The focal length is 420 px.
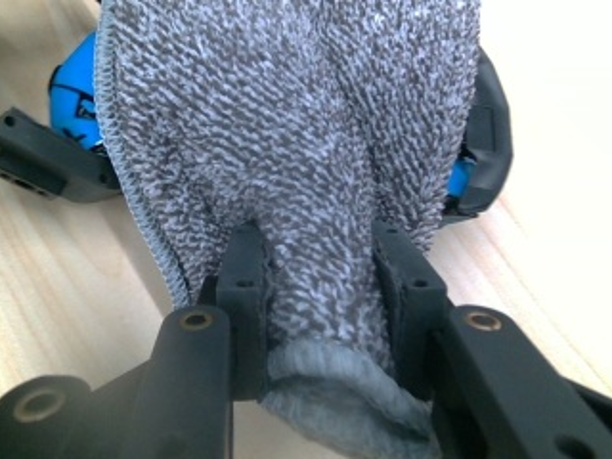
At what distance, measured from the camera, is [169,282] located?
95mm

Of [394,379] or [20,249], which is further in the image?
[20,249]

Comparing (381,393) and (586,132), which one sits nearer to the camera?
(381,393)

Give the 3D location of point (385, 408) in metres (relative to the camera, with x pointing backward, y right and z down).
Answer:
(-0.075, 0.014, 0.032)

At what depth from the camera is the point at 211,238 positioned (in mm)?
90

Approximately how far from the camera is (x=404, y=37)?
0.313 feet

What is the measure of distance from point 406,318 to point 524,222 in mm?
111

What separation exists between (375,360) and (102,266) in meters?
0.095

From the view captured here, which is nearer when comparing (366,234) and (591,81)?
(366,234)

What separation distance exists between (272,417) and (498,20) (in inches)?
7.91

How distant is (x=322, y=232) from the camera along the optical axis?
0.084 m

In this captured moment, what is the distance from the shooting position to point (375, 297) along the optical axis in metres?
0.082

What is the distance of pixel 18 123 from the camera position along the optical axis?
104 millimetres

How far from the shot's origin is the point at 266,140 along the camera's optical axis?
8.8 centimetres

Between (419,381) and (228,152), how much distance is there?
5.9 centimetres

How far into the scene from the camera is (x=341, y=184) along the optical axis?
0.088 metres

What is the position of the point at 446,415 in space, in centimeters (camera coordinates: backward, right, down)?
(-6.8, 2.2, 3.0)
